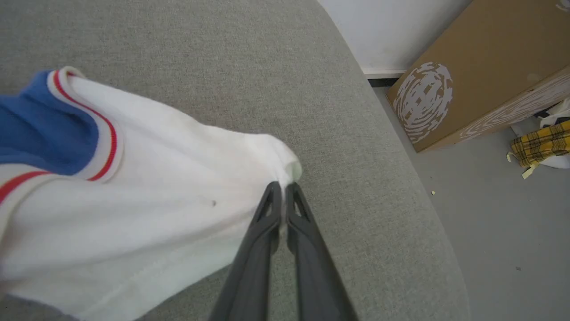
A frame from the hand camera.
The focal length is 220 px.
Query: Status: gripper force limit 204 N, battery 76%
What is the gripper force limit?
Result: 204 N
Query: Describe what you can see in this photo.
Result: A white cloth item with blue and red parts, which looks like a garment, lies on a grey surface with a curved edge, and the dark gripper fingers are at one end of it. Beyond the edge, a brown cardboard box with a white printed pattern stands on a grey floor near a white wall. A yellow and black checked cloth is beside the box.
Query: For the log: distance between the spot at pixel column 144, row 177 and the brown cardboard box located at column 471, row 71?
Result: Straight line: 68.8 cm.
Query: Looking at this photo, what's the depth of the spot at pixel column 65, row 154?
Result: Approximately 12.3 cm.
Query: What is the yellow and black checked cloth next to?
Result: A cardboard box
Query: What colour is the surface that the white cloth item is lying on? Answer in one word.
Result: Grey
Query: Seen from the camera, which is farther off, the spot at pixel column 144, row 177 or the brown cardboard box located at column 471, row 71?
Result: It's the brown cardboard box located at column 471, row 71.
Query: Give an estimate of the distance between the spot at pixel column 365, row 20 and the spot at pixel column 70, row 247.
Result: ~64.1 cm
